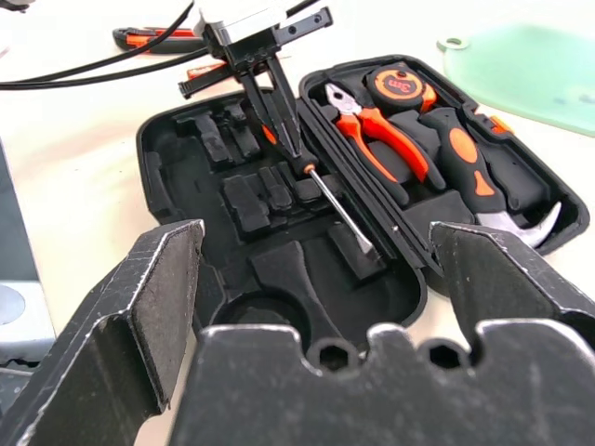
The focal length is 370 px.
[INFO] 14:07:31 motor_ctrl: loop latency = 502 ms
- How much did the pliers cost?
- The photo can't tell.
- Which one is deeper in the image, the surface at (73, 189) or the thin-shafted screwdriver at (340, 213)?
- the surface at (73, 189)
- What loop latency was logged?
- 502 ms
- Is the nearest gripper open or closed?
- The nearest gripper is open.
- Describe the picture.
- An open black tool case with orange and black tools lies on a pale table, while another gripper holds a screwdriver above it.
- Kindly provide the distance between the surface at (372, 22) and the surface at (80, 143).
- 38.3 cm
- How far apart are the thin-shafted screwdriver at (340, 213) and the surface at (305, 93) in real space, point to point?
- 13.5 cm
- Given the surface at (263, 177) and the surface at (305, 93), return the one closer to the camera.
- the surface at (263, 177)
